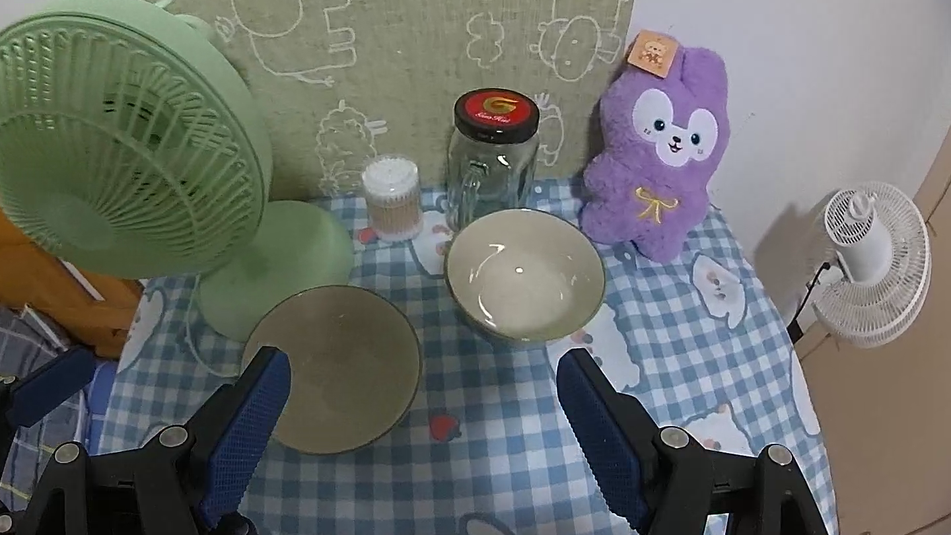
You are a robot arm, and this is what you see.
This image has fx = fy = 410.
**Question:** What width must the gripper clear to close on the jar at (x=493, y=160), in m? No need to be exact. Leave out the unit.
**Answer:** 0.07

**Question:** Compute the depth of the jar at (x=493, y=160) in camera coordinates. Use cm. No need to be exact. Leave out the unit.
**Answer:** 32

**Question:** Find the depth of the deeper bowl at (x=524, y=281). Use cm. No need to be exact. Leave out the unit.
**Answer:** 34

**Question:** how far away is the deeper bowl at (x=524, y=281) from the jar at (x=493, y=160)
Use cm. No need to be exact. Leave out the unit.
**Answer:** 10

